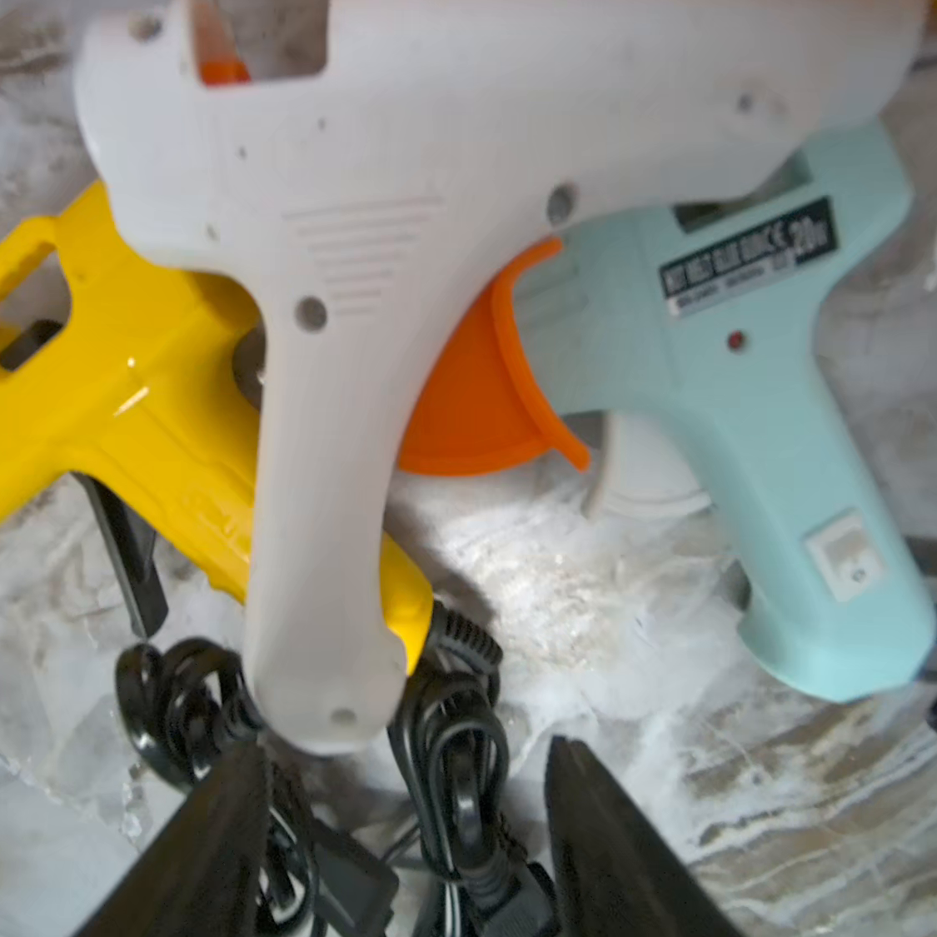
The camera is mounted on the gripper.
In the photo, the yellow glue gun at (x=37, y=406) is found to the left of the gripper.
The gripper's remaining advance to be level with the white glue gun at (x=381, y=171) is 1.3 centimeters.
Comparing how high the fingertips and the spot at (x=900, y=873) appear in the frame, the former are higher.
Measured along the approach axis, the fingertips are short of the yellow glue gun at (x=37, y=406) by 3.3 centimeters.
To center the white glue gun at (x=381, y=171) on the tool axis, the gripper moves 0.4 centimeters left and 8.6 centimeters up.
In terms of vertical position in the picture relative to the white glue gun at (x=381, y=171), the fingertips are further down.
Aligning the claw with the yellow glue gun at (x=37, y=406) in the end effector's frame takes 7.0 centimeters left and 4.9 centimeters up.
